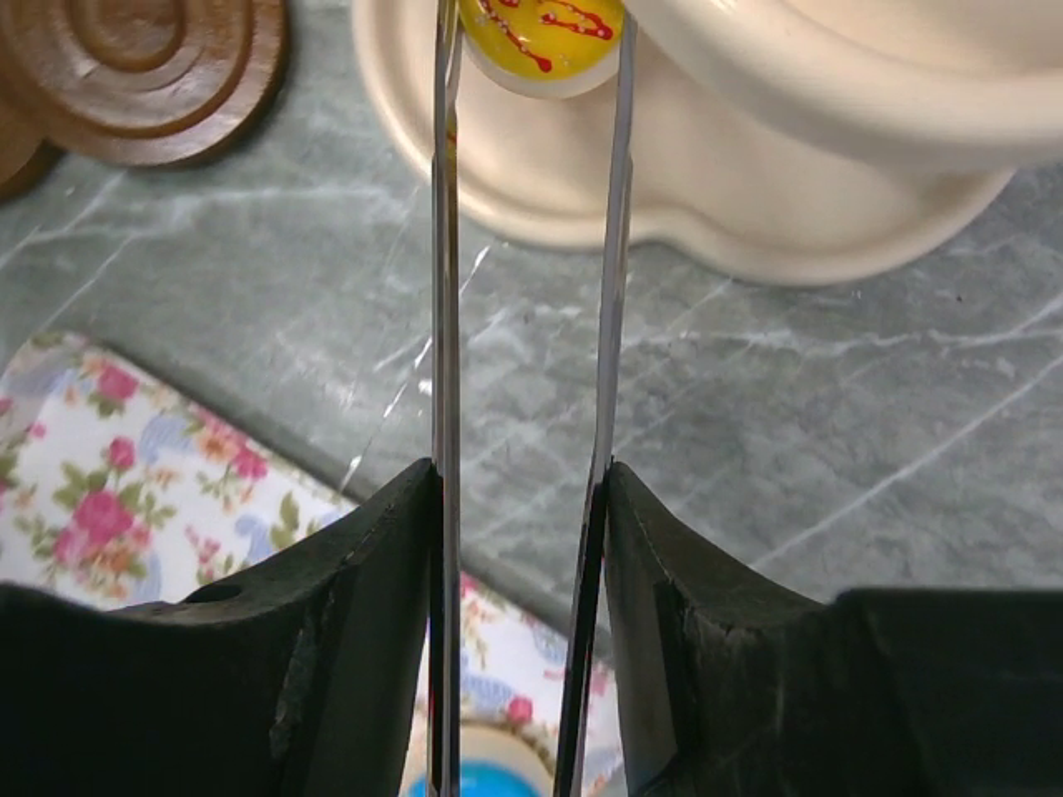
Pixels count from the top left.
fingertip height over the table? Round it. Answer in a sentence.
To bring its tips level with the table, the hand must descend 12 centimeters.
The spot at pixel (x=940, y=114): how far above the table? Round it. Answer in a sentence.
Relative to the table, the height of the spot at pixel (x=940, y=114) is 15 centimeters.
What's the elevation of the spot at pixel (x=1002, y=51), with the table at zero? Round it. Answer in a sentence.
Relative to the table, the height of the spot at pixel (x=1002, y=51) is 15 centimeters.
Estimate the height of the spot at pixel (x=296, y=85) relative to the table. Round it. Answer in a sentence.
The spot at pixel (x=296, y=85) is 0 centimeters above the table.
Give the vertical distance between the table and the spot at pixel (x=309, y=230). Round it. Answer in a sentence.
Measured up from the table, the spot at pixel (x=309, y=230) is at 0 centimeters.
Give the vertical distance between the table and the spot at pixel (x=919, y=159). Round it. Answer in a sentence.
Measured up from the table, the spot at pixel (x=919, y=159) is at 15 centimeters.
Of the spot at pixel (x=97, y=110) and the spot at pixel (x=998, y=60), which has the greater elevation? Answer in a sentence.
The one that's higher is the spot at pixel (x=998, y=60).
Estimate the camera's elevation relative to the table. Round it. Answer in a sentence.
The camera is 26 centimeters above the table.
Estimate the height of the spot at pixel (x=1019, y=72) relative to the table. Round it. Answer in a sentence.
Measured up from the table, the spot at pixel (x=1019, y=72) is at 15 centimeters.
